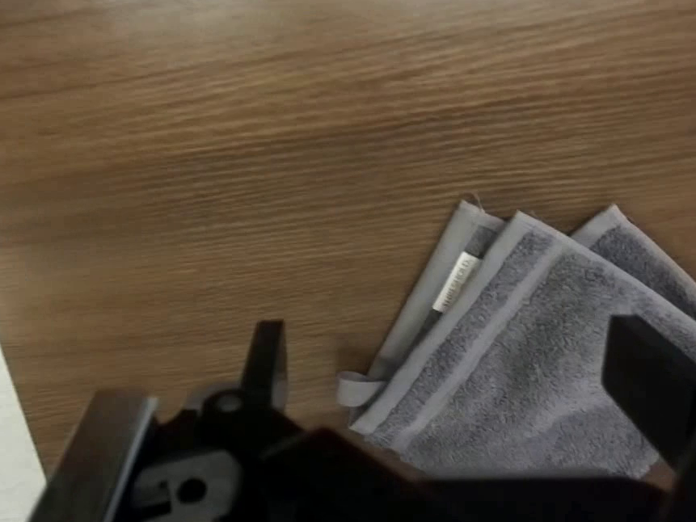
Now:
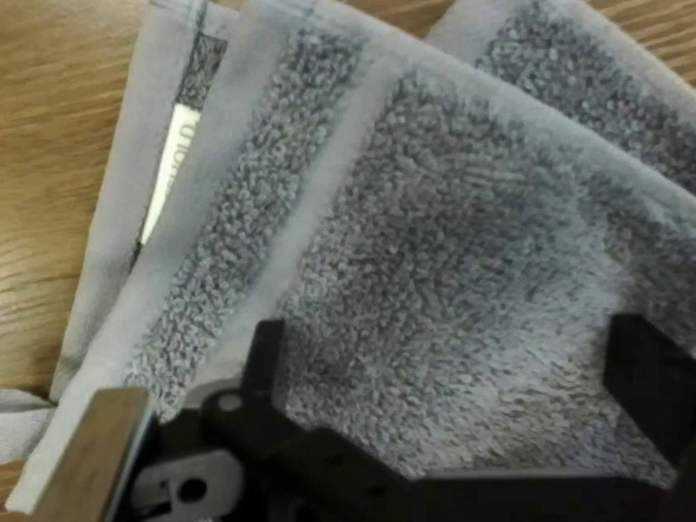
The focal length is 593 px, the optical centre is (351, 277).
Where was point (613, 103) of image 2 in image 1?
[644, 266]
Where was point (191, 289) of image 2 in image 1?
[462, 331]
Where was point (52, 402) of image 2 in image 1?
[380, 379]
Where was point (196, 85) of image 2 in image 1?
[474, 245]
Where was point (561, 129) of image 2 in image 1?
[624, 277]
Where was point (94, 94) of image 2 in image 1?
[419, 241]
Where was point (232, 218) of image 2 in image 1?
[486, 303]
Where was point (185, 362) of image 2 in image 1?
[453, 362]
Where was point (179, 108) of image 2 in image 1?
[463, 254]
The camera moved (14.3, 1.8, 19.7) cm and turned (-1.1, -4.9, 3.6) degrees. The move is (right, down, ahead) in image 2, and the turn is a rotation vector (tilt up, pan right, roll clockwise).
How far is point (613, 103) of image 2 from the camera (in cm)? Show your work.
In image 1: (644, 266)
Lens distortion: small
With the camera's turn undone = (644, 266) rotated by (1.1, 4.9, -3.6) degrees = (709, 233)
Shift in y = 233 − 103 = 130 px
Pixels from centre = 233 − 277 = -44 px
Depth = (focal length × move down − pixels from centre × move ahead) ÷ shift = (593 × 1.8 − (-44) × 19.7) ÷ 130 = (1067.4 − (-866.8)) ÷ 130 = 1934.2 ÷ 130 = 14.9 cm
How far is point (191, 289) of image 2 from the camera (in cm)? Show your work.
In image 1: (462, 331)
Lens distortion: small
With the camera's turn undone = (462, 331) rotated by (1.1, 4.9, -3.6) degrees = (518, 312)
Shift in x = 518 − 191 = 327 px
Pixels from centre = 518 − 351 = 167 px
Depth = (focal length × move right − pixels from centre × move ahead) ÷ shift = (593 × 14.3 − 167 × 19.7) ÷ 327 = (8479.9 − 3289.9) ÷ 327 = 5190 ÷ 327 = 15.9 cm
